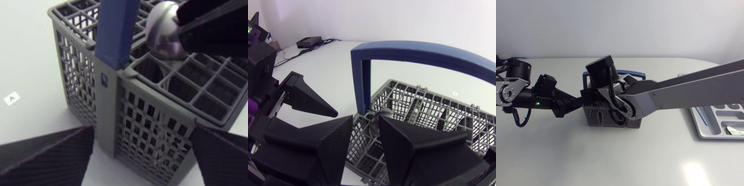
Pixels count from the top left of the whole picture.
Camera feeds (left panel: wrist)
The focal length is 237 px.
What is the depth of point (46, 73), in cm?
27.6
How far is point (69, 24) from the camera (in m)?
0.15
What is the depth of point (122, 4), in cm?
10.2
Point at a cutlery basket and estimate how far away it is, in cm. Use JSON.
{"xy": [80, 64], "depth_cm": 15.8}
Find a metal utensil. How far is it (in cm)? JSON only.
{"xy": [162, 30], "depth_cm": 12.5}
